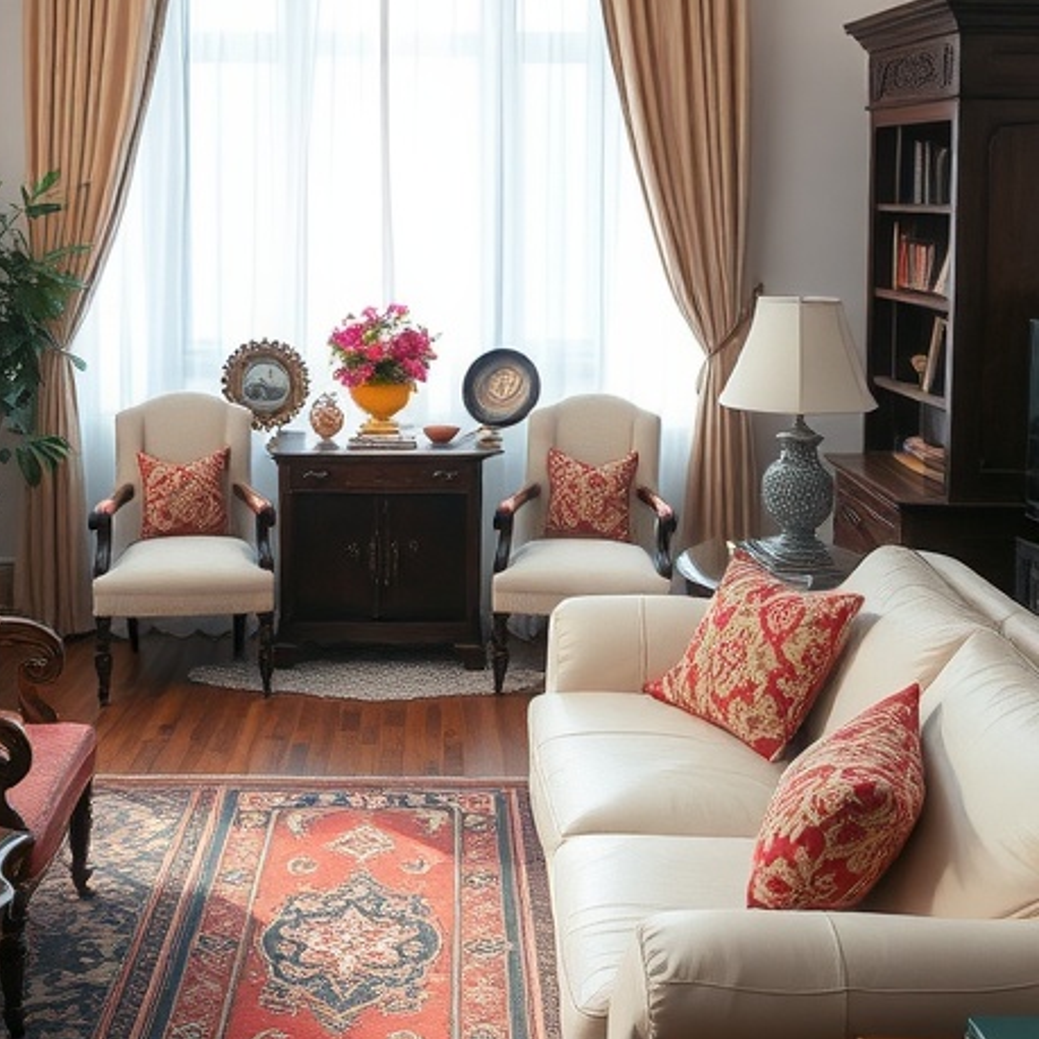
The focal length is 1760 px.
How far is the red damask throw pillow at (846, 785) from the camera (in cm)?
281.1
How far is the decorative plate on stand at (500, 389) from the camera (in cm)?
659.0
